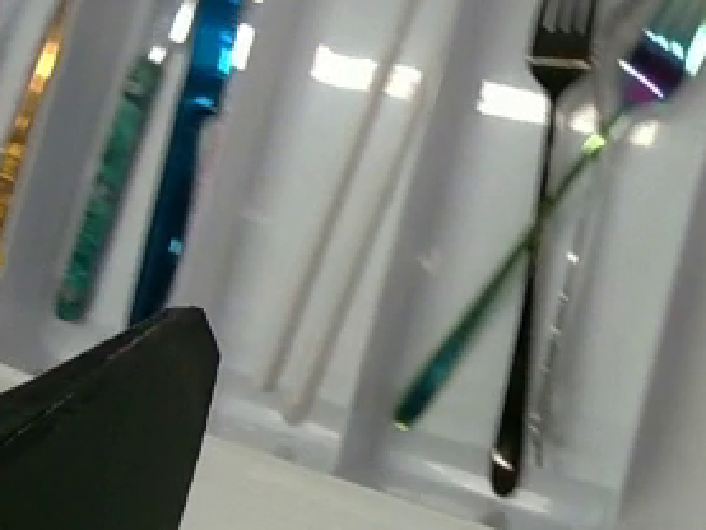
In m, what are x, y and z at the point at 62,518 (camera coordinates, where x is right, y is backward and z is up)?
(-0.029, -0.108, -0.025)

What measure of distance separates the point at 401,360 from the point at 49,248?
163 mm

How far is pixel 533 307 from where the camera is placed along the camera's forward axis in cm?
37.5

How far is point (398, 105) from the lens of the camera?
0.405 meters

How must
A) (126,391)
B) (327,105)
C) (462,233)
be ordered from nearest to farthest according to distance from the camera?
(126,391)
(462,233)
(327,105)

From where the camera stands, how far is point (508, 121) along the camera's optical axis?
1.262ft

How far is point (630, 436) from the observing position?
361mm

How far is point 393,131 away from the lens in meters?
0.405

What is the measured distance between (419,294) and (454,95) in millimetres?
80

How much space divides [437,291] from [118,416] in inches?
10.98

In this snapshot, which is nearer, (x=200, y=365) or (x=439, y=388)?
(x=200, y=365)

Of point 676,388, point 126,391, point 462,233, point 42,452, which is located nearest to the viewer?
point 42,452

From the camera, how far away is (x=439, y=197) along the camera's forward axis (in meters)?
0.395

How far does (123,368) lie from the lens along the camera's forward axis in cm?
12.3

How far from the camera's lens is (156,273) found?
0.435m

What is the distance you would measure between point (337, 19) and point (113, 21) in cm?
10.0

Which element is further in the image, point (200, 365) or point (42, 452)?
point (200, 365)

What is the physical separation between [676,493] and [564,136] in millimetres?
138

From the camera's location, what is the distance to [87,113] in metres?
0.446

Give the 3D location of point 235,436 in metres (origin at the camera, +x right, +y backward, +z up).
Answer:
(-0.046, -0.426, -0.069)

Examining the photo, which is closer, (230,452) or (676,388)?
(676,388)

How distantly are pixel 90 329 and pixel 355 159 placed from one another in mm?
138

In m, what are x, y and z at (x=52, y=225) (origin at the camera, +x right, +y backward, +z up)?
(-0.126, -0.448, 0.018)
